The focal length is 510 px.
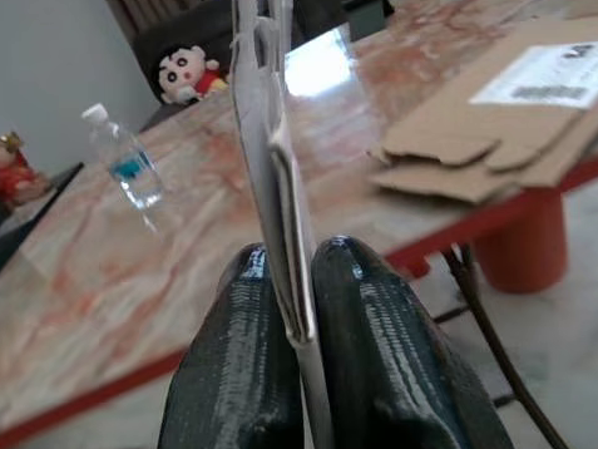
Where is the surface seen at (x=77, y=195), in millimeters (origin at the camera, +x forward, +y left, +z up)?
(913, 411, 54)

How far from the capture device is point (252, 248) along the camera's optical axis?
0.083 meters

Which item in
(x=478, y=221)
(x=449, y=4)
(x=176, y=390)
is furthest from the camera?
(x=449, y=4)

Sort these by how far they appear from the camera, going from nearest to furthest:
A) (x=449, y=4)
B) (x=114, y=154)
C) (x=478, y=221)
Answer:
(x=478, y=221), (x=114, y=154), (x=449, y=4)

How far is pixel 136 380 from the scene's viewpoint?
13.78 inches

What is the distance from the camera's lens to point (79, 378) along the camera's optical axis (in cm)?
37.5

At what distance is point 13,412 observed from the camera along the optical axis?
0.378 meters

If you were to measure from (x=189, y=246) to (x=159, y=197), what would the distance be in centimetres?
17.3

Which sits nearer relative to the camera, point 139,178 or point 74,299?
point 74,299

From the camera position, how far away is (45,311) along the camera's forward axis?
0.514 m

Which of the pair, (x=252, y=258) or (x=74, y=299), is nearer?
(x=252, y=258)

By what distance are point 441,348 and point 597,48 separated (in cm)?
45.5

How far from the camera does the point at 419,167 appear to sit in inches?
15.57

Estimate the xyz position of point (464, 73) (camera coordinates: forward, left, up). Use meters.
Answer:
(0.508, -0.161, 0.148)

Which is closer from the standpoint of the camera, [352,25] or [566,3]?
[566,3]

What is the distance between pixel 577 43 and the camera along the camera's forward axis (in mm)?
450

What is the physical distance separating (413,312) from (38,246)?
791 millimetres

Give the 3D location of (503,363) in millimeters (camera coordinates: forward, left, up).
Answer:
(823, -320, -218)

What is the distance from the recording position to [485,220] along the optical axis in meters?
0.324

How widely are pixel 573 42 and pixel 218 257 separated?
360 mm

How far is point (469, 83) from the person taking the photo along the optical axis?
0.479 m

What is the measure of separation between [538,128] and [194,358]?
14.08 inches

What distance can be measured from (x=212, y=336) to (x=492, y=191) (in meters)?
0.297
